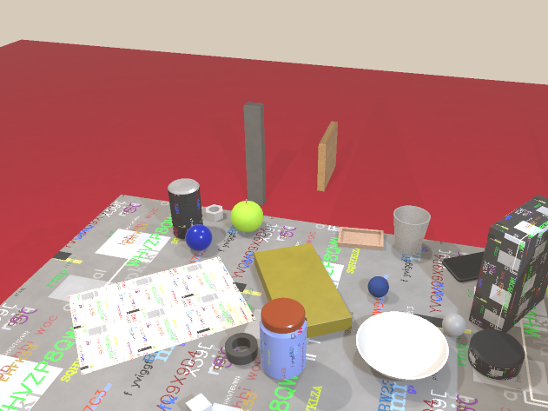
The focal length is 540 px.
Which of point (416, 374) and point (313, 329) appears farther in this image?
point (313, 329)

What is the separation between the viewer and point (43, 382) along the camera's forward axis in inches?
33.98

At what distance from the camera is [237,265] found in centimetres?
111.1

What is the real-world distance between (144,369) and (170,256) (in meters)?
0.304

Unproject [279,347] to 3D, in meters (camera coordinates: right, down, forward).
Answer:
(0.008, 0.213, 0.813)

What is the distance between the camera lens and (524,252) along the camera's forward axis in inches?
32.51

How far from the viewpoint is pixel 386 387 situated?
2.742ft

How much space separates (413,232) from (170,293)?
0.497 meters

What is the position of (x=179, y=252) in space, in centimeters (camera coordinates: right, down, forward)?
(-20.0, 9.9, 115.4)

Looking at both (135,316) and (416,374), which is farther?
(135,316)

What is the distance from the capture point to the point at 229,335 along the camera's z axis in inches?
37.03

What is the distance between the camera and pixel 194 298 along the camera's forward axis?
1026mm

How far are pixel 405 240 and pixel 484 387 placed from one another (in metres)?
0.353

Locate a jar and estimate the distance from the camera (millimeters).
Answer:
(283, 338), 803 millimeters

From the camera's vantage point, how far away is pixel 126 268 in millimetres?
1111

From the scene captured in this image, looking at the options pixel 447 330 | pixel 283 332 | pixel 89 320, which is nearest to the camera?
pixel 283 332

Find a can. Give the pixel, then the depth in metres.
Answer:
[496,354], 0.843 metres

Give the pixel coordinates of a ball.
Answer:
(198, 237)

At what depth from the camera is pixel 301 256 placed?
1.085 metres

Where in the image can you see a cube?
[199, 408]

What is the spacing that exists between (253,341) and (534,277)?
0.495m
